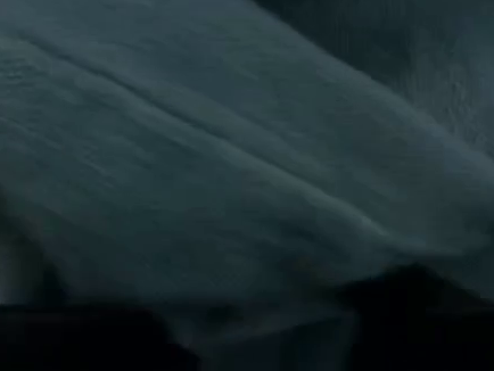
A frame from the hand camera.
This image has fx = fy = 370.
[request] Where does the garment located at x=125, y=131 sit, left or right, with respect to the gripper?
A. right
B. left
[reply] B.
